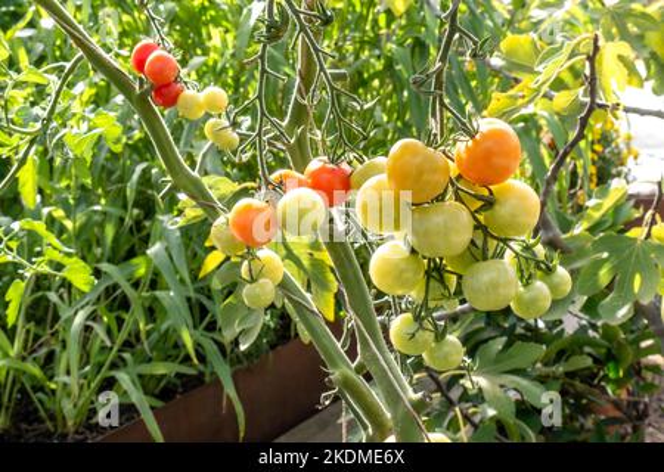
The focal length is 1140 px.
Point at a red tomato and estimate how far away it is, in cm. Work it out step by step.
Position in the image: (329, 180)
Edge pixels: (312, 161), (347, 196)
Apparent span = sqrt((347 - 312)^2 + (196 - 161)^2) = 49 px
True span ≈ 2.9 cm
Depth = focal length * true span / apparent span = 1140 * 2.9 / 49 = 67.5 cm
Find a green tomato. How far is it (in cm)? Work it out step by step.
Position in the image: (440, 229)
Edge pixels: (409, 233), (472, 224)
Apparent span = sqrt((472 - 409)^2 + (233 - 224)^2) = 64 px
True span ≈ 3.1 cm
Depth = focal length * true span / apparent span = 1140 * 3.1 / 64 = 55.2 cm
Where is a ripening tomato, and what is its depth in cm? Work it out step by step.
Position in the image: (489, 154)
Edge pixels: (467, 177), (511, 127)
Apparent span = sqrt((511 - 467)^2 + (177 - 127)^2) = 67 px
True span ≈ 3.3 cm
Depth = focal length * true span / apparent span = 1140 * 3.3 / 67 = 56.1 cm
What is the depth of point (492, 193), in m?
0.583
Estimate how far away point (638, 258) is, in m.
0.916
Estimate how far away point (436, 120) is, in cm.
58.8
